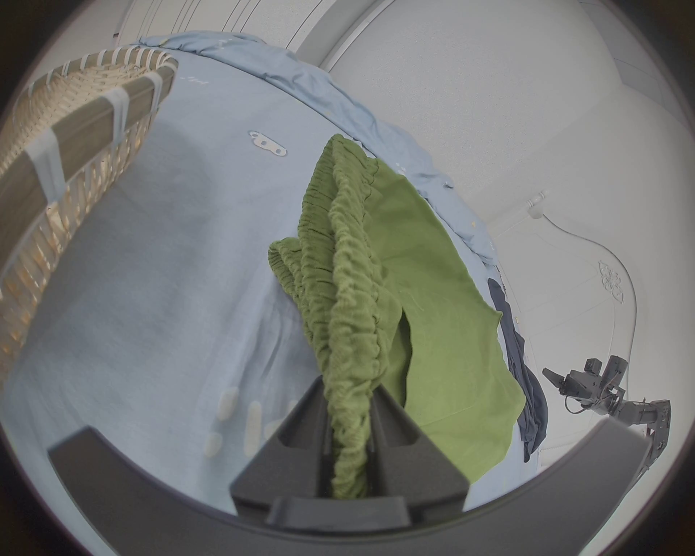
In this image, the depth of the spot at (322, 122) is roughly 32 cm.
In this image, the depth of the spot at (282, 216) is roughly 14 cm.
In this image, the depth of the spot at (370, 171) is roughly 11 cm.
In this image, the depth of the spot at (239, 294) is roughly 9 cm.
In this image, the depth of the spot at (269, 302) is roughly 10 cm.
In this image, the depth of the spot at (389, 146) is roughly 42 cm.
